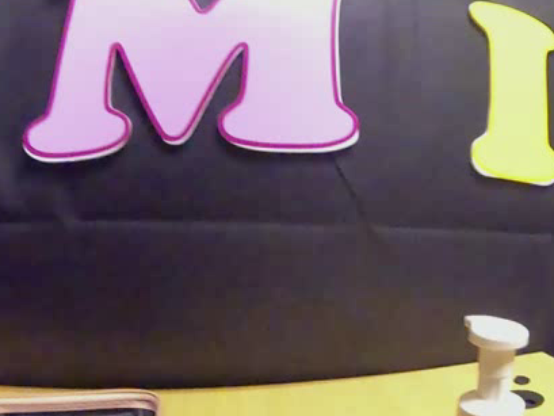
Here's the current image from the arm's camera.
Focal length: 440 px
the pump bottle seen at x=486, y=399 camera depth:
0.234 metres
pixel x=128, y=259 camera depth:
0.479 metres
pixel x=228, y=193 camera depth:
0.475 metres
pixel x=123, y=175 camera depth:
0.458 metres
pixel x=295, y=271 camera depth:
0.497 metres
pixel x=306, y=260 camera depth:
0.496 metres
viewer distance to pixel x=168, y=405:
0.481 metres
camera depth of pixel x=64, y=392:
0.511 metres
